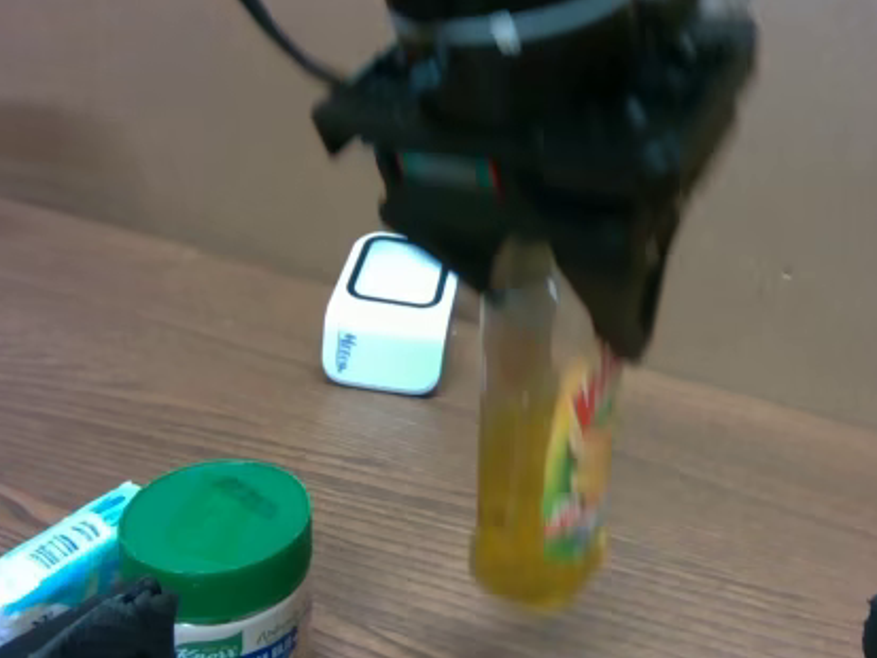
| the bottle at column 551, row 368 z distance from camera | 21 cm. |
